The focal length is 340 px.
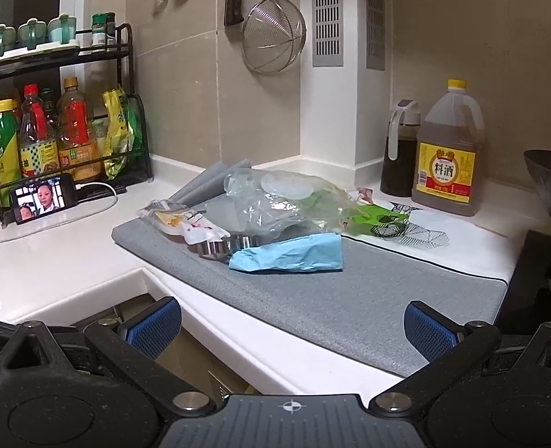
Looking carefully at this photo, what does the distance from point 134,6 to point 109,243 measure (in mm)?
672

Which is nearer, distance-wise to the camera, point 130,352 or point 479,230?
point 130,352

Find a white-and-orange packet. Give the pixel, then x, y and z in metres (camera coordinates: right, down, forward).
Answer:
[179,223], at (-0.133, -0.001, 0.468)

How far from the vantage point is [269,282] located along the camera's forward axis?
40.2 centimetres

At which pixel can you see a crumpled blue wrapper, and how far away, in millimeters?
[291, 258], 406 millimeters

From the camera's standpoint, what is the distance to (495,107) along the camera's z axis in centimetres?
57.6

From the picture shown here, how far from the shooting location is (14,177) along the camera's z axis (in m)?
0.60

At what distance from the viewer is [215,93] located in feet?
1.95

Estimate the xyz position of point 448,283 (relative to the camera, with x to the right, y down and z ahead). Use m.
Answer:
(0.211, 0.074, 0.383)

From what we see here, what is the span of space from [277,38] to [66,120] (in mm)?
512

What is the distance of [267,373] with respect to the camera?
307 mm

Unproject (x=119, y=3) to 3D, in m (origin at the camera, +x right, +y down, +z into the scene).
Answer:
(-0.472, -0.647, 0.793)

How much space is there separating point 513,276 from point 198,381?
0.48 meters

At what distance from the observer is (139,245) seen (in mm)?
464

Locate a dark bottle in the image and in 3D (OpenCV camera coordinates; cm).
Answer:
(399,157), at (24.9, -13.5, 65.7)

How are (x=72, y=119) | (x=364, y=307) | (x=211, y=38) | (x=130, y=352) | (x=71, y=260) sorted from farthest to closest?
(x=72, y=119), (x=211, y=38), (x=71, y=260), (x=364, y=307), (x=130, y=352)

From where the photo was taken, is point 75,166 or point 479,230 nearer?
point 479,230

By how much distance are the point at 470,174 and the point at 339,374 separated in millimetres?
463

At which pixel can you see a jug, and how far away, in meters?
[450,153], 0.570 meters

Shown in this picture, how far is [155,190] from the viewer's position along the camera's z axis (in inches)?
29.55

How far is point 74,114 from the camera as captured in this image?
0.68 meters

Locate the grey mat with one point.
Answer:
[342,304]

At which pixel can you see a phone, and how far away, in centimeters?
[44,197], 63.2 centimeters
